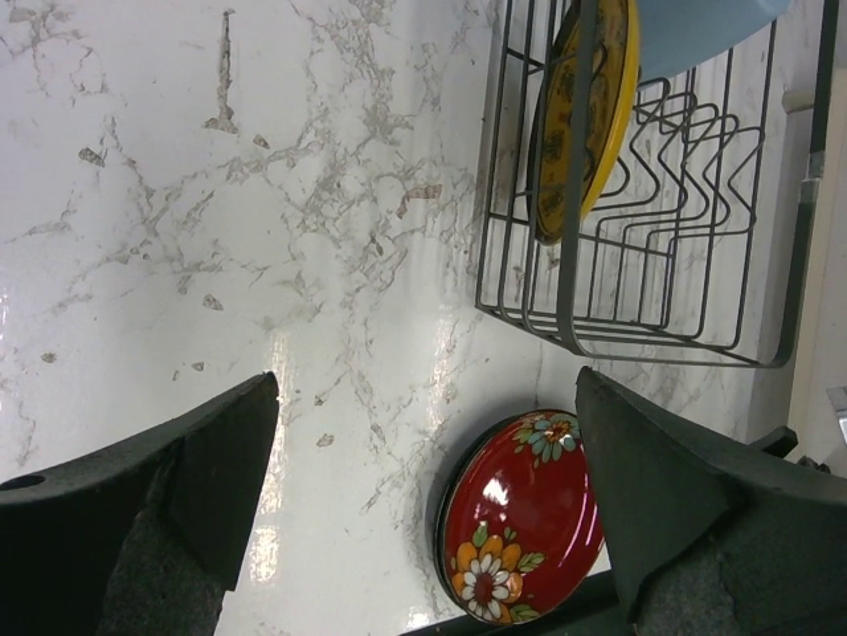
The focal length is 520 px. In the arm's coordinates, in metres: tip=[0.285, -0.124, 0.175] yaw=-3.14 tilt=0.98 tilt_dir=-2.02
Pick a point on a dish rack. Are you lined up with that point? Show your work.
Dish rack: pixel (645, 278)
Going straight down, the gripper lands at: (266, 345)
Offset right in the image ≈ 0.336 m
Offset up in the image ≈ 0.042 m
Image right, in the arm's axes = (cos(yaw), sin(yaw)) = (cos(-3.14), sin(-3.14)) = (-1.000, -0.002)
Image up, in the arm's axes = (-sin(yaw), cos(yaw)) = (0.002, -1.000)
Move = offset right × image right + offset up × image up = 0.336 × (-1.000, -0.002) + 0.042 × (0.002, -1.000) = (-0.336, -0.043) m
Target = tip + move = (0.285, -0.124) + (-0.336, -0.043) = (-0.051, -0.167) m
Length of the move = √((-0.336)² + (-0.043)²) = 0.339 m
Lined up (within 0.02 m)? 0.339 ≥ 0.02, so no
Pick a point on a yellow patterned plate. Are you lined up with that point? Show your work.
Yellow patterned plate: pixel (616, 52)
Going straight down, the gripper lands at: (266, 345)
Offset right in the image ≈ 0.121 m
Offset up in the image ≈ 0.137 m
Image right, in the arm's axes = (cos(yaw), sin(yaw)) = (cos(-3.14), sin(-3.14)) = (-1.000, -0.002)
Image up, in the arm's axes = (-sin(yaw), cos(yaw)) = (0.002, -1.000)
Move = offset right × image right + offset up × image up = 0.121 × (-1.000, -0.002) + 0.137 × (0.002, -1.000) = (-0.121, -0.137) m
Target = tip + move = (0.285, -0.124) + (-0.121, -0.137) = (0.164, -0.261) m
Length of the move = √((-0.121)² + (-0.137)²) = 0.183 m
Lined up (within 0.02 m)? 0.183 ≥ 0.02, so no
